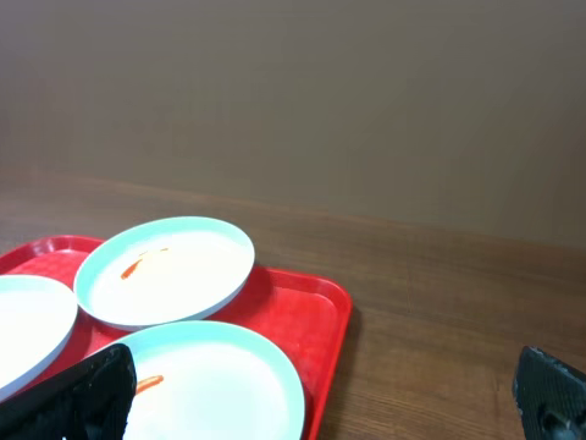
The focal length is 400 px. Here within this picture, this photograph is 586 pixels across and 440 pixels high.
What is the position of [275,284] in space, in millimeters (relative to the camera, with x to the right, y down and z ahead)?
(-19, 72, 452)

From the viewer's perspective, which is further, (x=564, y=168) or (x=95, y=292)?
(x=564, y=168)

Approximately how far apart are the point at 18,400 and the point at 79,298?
360 millimetres

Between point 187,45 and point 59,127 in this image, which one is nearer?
point 187,45

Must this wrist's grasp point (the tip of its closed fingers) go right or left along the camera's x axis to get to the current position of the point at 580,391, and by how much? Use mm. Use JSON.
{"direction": "right", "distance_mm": 45}

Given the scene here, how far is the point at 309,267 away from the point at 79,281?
9.72 inches

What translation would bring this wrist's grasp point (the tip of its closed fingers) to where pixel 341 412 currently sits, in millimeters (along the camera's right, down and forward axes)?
(30, 113, 206)

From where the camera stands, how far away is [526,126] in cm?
50.0

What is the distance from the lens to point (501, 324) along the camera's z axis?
391mm

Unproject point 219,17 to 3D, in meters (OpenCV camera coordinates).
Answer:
(-0.104, -0.289, 0.573)

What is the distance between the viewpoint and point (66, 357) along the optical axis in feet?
1.15

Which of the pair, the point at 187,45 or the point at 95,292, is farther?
the point at 187,45

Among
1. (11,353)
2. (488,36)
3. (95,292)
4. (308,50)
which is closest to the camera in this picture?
(11,353)

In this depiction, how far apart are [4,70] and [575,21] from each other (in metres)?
0.89

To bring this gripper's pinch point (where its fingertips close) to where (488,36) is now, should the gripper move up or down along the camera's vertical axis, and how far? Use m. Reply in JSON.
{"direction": "up", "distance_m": 0.264}

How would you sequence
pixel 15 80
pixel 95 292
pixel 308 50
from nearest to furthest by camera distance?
pixel 95 292
pixel 308 50
pixel 15 80

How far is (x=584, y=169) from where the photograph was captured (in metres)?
0.50

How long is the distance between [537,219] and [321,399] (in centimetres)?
43.5

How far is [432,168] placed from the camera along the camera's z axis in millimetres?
563

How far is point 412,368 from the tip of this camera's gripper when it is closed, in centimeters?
28.0

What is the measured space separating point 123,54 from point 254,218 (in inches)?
13.11

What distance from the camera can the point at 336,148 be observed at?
59.8 centimetres

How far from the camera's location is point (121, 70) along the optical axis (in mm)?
659

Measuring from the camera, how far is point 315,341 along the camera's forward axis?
369mm

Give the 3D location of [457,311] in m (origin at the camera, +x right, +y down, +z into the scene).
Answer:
(0.177, 0.098, 0.413)

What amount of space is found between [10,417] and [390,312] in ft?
1.25

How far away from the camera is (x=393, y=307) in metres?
0.42
